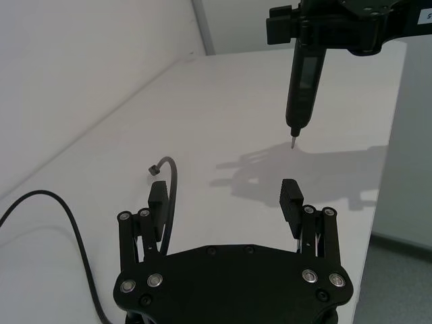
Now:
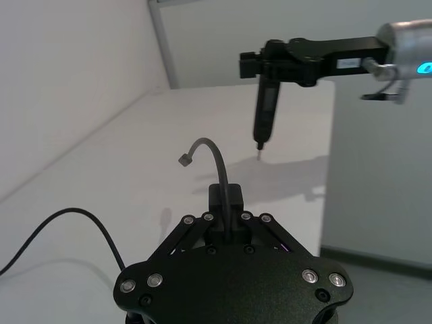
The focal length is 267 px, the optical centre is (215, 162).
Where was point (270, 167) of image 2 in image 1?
[308, 157]
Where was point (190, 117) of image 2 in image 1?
[220, 90]
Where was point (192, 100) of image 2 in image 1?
[226, 68]
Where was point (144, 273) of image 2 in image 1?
on the gripper
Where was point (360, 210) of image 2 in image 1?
[420, 199]
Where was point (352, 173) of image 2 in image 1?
[416, 156]
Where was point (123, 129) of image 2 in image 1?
[149, 103]
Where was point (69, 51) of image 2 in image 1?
[89, 16]
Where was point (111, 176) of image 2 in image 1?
[130, 157]
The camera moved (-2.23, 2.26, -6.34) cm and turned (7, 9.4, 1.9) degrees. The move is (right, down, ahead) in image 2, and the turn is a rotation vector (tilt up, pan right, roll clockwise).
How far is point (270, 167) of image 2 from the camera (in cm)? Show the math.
In image 1: (308, 157)
Lens distortion: small
Corrected for the turn = (308, 157) rotated by (-7, -9.4, -1.9) degrees = (262, 187)
Parallax in y = 187 − 167 = 20 px
Pixels from centre = 187 − 162 = 25 px
Depth = (focal length × move down − pixels from centre × move ahead) / parallax = (267 × 2.26 − 25 × (-6.34)) / 20 = (603.42 − (-158.5)) / 20 = 761.92 / 20 = 38.1 cm
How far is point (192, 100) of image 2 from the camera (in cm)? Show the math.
In image 1: (226, 68)
Lens distortion: small
Corrected for the turn = (226, 68) rotated by (-7, -9.4, -1.9) degrees = (180, 103)
Parallax in x = 180 − 192 = -12 px
Pixels from centre = 180 − 215 = -35 px
Depth = (focal length × move right − pixels from centre × move ahead) / parallax = (267 × (-2.23) − (-35) × (-6.34)) / (-12) = (-595.41 − 221.9) / (-12) = -817.31 / (-12) = 68.1 cm
